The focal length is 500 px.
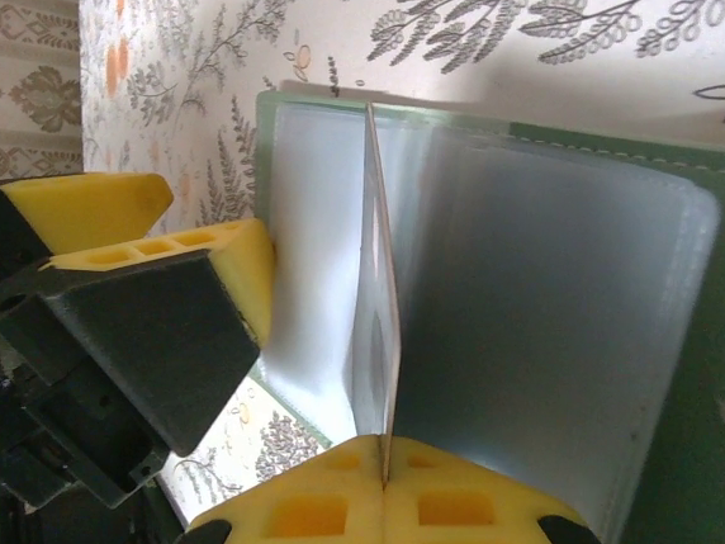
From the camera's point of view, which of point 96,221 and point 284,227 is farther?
point 96,221

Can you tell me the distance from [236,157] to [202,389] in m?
0.104

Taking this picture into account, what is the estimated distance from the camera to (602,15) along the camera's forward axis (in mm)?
82

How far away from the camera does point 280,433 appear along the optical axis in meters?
0.187

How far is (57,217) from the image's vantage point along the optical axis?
20.9 centimetres

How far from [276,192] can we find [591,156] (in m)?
0.111

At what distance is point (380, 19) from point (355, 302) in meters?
0.074

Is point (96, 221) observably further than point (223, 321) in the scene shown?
Yes

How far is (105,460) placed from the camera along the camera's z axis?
13.3 centimetres

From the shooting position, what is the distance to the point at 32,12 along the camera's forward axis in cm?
52.0

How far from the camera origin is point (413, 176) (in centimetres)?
12.1

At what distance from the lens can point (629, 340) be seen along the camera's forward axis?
0.265ft

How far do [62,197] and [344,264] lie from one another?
141 mm

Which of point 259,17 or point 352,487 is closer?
point 352,487

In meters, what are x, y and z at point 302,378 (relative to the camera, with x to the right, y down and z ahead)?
(-0.020, 0.035, 0.166)

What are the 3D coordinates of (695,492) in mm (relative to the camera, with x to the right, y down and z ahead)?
(51, 34, 74)

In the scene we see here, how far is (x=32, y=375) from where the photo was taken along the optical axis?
0.401 ft
